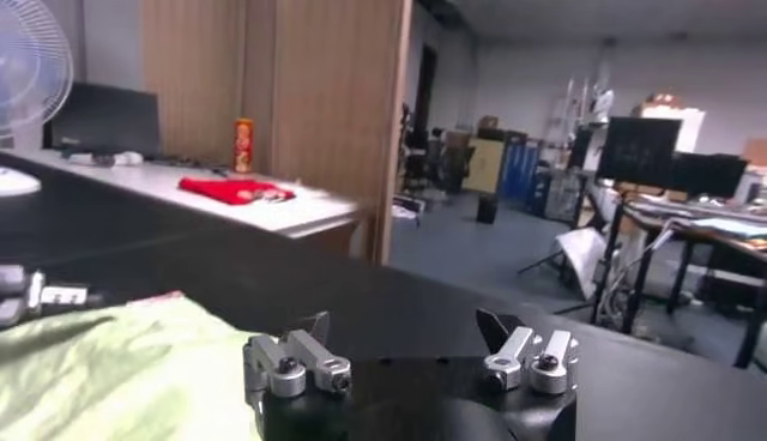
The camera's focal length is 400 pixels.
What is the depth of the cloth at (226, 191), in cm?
106.4
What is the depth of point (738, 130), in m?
5.889
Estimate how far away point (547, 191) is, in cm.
639.5
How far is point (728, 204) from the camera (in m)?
3.060
